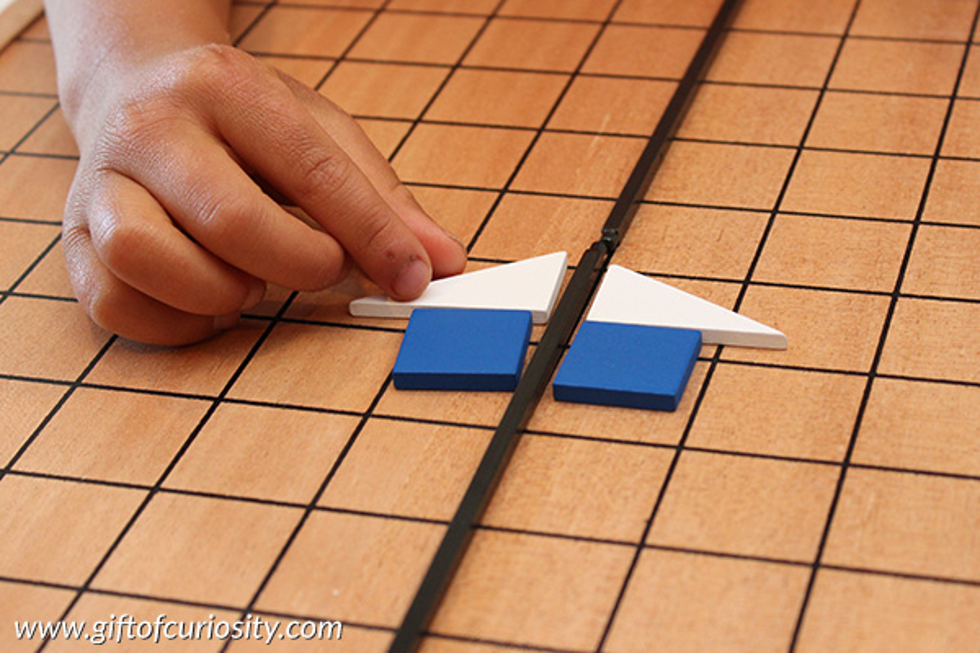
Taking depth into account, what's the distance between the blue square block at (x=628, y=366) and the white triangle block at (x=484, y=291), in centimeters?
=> My estimate is 4.5 centimeters.
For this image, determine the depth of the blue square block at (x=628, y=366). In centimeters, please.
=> 38.1 centimeters from the camera.
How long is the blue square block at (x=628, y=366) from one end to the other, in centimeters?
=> About 3.0 centimeters.
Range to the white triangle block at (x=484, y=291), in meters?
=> The camera is 0.410 meters from the white triangle block at (x=484, y=291).
